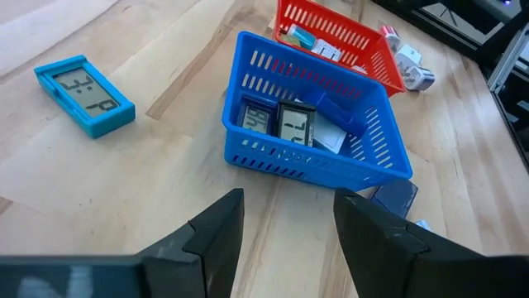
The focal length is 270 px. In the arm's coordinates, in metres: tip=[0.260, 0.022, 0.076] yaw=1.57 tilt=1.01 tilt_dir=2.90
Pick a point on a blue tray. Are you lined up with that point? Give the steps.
Blue tray: pixel (318, 157)
Where the gripper would land if it went straight down: (232, 255)
Gap right in the picture ≈ 0.045 m
Gap up in the picture ≈ 0.059 m
Picture right, in the arm's axes = (cos(yaw), sin(yaw)) = (cos(1.57), sin(1.57)) = (0.001, 1.000)
Picture up, in the arm's axes = (-sin(yaw), cos(yaw)) = (-1.000, 0.001)
Move = gap right × picture right + gap up × picture up = 0.045 × (0.001, 1.000) + 0.059 × (-1.000, 0.001) = (-0.059, 0.045) m
Goal = tip + move = (0.260, 0.022) + (-0.059, 0.045) = (0.201, 0.067) m
Distance to move = √((-0.059)² + 0.045²) = 0.074 m
Lined up (within 0.02 m)? 0.074 ≥ 0.02, so no
